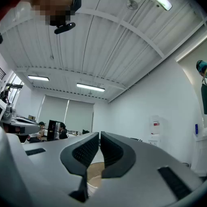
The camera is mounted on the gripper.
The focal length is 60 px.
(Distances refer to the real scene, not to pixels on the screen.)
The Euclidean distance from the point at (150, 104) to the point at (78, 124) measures 3.6m.
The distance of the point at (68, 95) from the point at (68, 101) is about 0.4m.
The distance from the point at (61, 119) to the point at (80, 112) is 1.2m.
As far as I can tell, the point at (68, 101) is 3.5m from the camera.
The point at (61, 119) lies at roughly 3.1m from the camera.
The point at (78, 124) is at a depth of 3.4m.
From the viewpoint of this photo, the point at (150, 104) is 1.6m away.
